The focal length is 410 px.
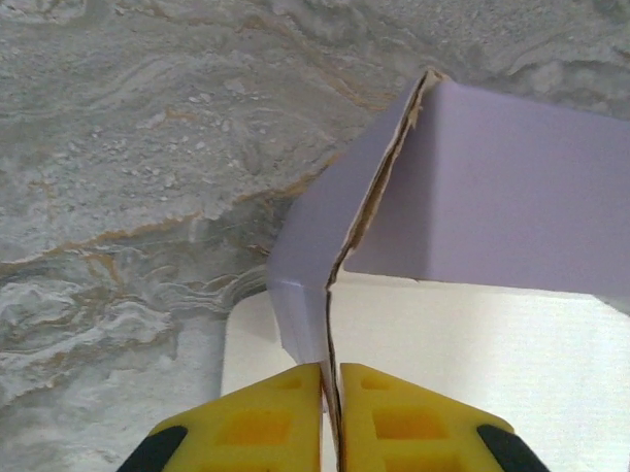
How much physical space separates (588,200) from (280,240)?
0.134 meters

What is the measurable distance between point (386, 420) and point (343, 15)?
8.17 inches

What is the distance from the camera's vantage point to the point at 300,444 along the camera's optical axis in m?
0.059

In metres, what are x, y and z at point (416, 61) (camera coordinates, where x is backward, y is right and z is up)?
(-0.222, 0.056, 0.097)

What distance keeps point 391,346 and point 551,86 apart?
0.185 meters

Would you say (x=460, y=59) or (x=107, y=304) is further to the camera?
(x=460, y=59)

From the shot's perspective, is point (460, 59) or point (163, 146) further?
point (460, 59)

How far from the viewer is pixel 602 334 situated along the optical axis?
250 mm

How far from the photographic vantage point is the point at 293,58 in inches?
8.22

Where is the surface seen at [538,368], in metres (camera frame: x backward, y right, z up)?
(-0.242, 0.136, -0.081)

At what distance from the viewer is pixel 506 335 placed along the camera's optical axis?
0.237m

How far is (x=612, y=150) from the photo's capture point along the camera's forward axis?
0.081m

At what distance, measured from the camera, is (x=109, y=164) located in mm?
192

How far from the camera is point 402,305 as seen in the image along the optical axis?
0.224 metres

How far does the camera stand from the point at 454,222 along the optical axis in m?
0.074

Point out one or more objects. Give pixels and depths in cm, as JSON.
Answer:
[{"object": "lavender wall", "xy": [505, 193], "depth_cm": 7.6}]

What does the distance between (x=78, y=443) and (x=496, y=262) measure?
0.687 ft

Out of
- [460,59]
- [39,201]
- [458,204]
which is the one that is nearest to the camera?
[458,204]
